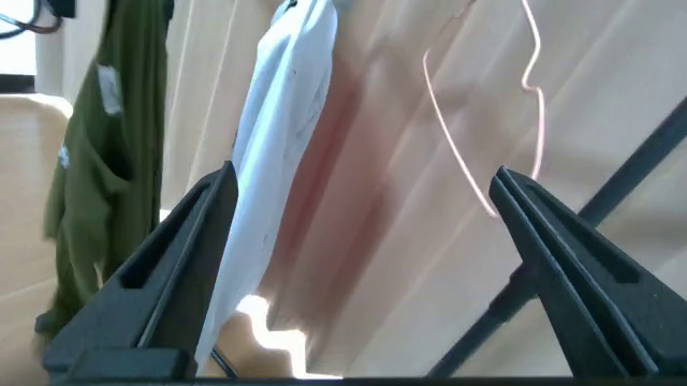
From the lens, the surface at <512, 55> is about 52.5 cm away.
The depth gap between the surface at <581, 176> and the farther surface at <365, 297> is 27.3 cm.
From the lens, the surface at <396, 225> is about 70.6 cm away.
